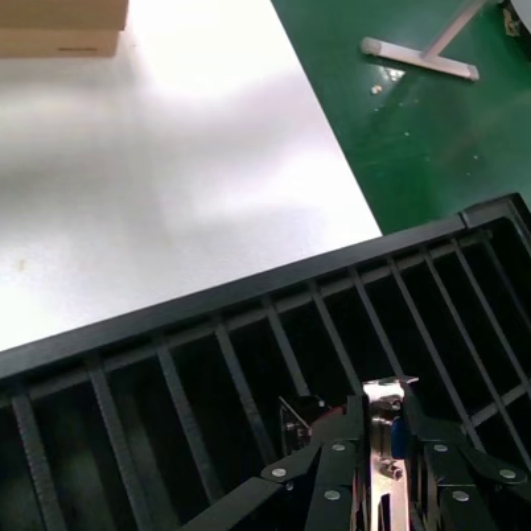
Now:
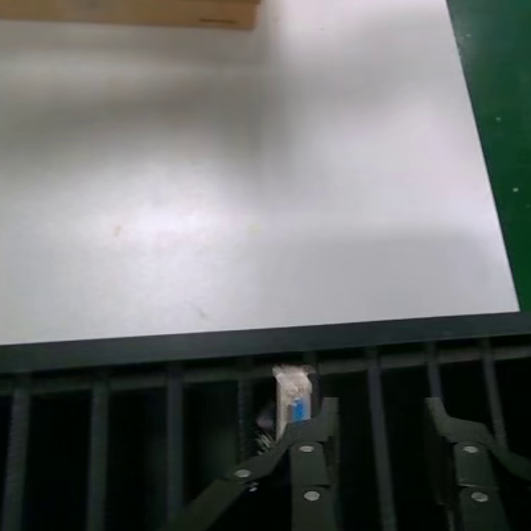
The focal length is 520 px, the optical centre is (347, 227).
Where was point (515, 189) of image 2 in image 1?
hidden
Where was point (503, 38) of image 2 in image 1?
[304, 56]
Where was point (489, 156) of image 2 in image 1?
hidden
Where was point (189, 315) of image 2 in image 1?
hidden
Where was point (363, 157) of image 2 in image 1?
[241, 161]
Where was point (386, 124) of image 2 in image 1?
[254, 130]
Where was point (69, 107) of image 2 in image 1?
out of view
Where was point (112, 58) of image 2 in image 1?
out of view
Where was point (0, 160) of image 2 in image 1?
out of view
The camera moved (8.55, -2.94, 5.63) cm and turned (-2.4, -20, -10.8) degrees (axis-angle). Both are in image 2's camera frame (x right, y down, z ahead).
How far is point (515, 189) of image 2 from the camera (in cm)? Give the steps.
Match in image 1: hidden, so can't triangulate
Depth by eye: about 139.5 cm
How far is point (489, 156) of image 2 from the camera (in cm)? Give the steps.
Match in image 1: hidden, so can't triangulate
Depth by eye: about 141.3 cm
